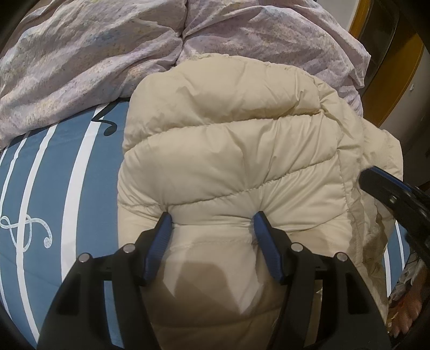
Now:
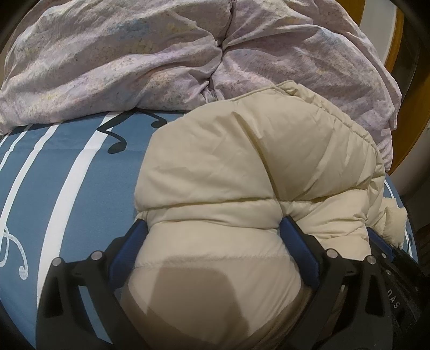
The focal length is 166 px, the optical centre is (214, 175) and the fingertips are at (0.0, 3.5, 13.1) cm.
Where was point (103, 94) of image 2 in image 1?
[92, 92]
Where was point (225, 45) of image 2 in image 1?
[184, 35]
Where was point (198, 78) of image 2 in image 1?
[165, 66]
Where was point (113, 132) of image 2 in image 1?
[104, 120]
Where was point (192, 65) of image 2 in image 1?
[158, 56]
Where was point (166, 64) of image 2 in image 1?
[138, 61]
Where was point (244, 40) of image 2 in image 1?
[198, 29]
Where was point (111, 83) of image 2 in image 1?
[97, 83]
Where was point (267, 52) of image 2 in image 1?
[218, 36]
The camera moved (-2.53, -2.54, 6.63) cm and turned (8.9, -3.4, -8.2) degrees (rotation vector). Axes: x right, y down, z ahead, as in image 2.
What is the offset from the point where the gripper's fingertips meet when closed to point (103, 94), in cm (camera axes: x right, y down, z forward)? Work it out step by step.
In image 1: (92, 92)
Lens distortion: too large to triangulate
Estimated depth ≈ 18.2 cm
Right of the camera ≈ -16.3 cm
Down from the camera ≈ -11.9 cm
From the fingertips = (right, down, depth) - fingertips = (-16.3, -11.9, 18.2) - (0.0, 3.5, 13.1) = (-16.3, -15.4, 5.1) cm
Between the fingers? no
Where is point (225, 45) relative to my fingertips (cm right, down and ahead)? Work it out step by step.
In image 1: (184, 35)
Lens distortion: too large to triangulate
Estimated depth ≈ 21.4 cm
Right of the camera ≈ 1.9 cm
Down from the camera ≈ -21.8 cm
From the fingertips = (right, down, depth) - fingertips = (1.9, -21.8, 21.4) - (0.0, 3.5, 13.1) = (1.9, -25.3, 8.3) cm
Between the fingers? no
